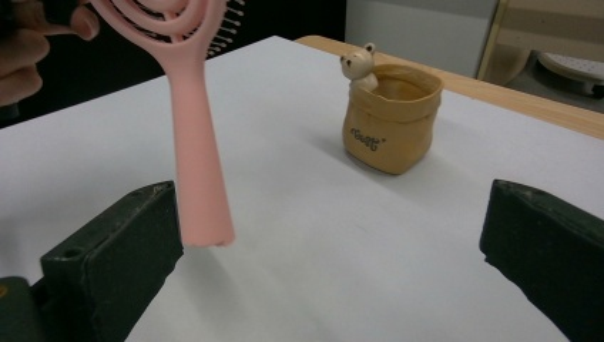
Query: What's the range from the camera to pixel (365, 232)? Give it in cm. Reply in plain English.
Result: It's roughly 24.2cm from the lens.
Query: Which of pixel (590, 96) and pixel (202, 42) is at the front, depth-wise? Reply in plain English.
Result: pixel (202, 42)
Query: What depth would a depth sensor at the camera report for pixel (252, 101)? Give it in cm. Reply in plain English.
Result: That's 42.0cm.
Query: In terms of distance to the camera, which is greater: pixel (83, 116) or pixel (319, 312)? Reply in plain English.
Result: Pixel (83, 116) is more distant.
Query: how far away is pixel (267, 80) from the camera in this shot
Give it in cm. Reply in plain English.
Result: That's 46.9cm.
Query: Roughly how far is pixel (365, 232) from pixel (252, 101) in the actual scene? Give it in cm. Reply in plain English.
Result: Straight line: 25.6cm.
